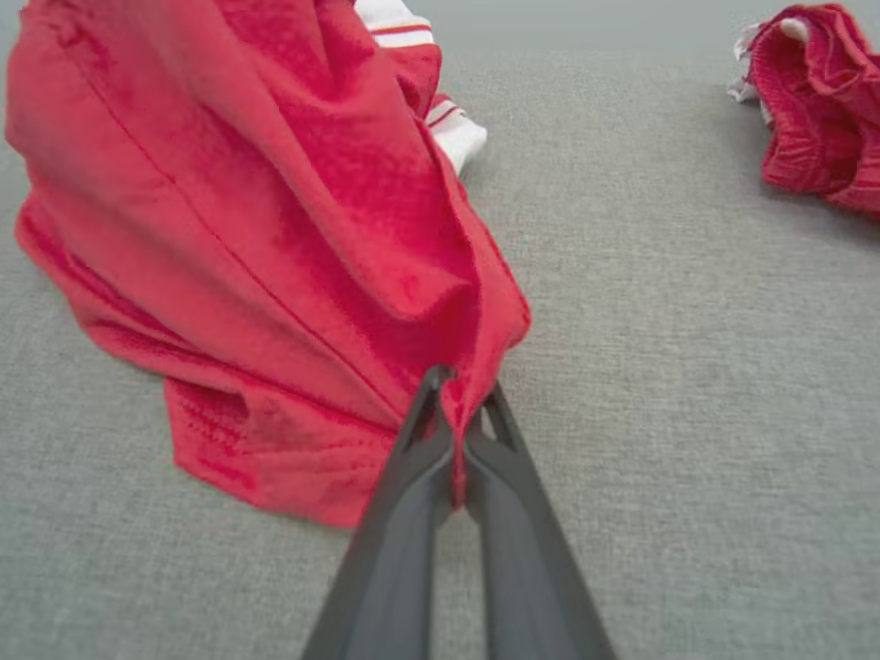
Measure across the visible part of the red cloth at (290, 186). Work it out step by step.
Physical span ≈ 17.3 cm
Edges: (87, 332), (436, 82)
Span in the image = √((436 − 87)² + (332 − 82)²) = 429 px
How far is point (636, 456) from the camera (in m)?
0.140
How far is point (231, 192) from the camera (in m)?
0.131
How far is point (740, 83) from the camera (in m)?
0.281
